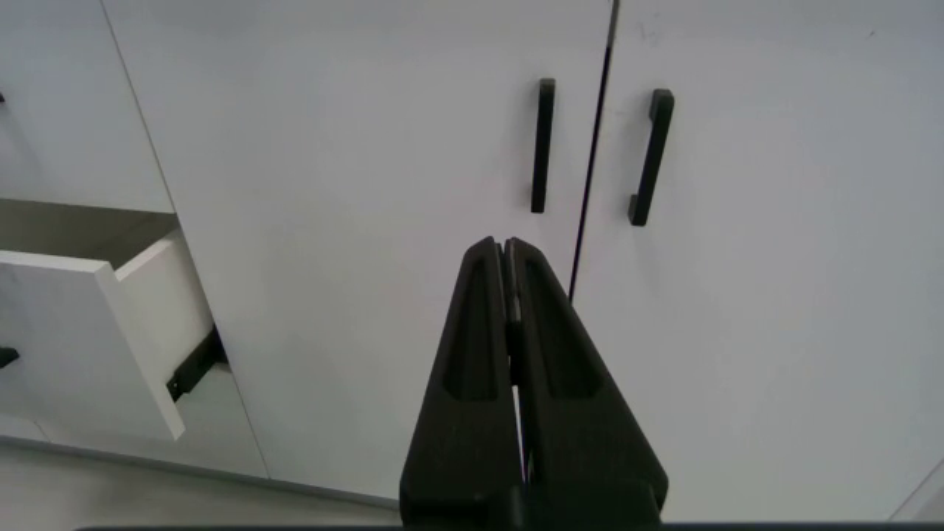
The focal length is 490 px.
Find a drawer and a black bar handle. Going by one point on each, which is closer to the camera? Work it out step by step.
Drawer: pixel (106, 322), depth ≈ 44.6 cm
Black bar handle: pixel (664, 101), depth ≈ 36.2 cm
Compare the depths: 36.2 < 44.6
Closer: black bar handle
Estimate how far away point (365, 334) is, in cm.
54.7
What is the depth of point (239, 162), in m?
0.447
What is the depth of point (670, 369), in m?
0.532
